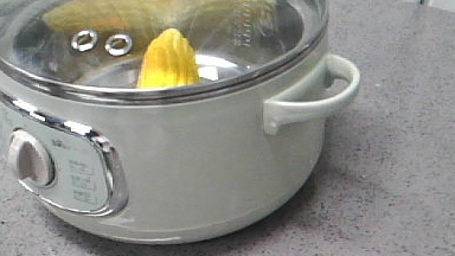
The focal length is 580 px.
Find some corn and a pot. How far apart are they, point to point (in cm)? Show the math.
Corn: at (170, 65), depth: about 42.8 cm
Pot: at (166, 160), depth: about 35.0 cm
Difference across the image: about 7.4 cm
Depth difference = 42.8 - 35.0 = 7.8 cm
Total distance = sqrt(difference across the image^2 + depth difference^2) = sqrt(7.4^2 + 7.8^2) = 10.8 cm
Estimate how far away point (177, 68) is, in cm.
42.7
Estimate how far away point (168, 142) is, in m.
0.343
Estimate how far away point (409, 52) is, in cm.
62.7
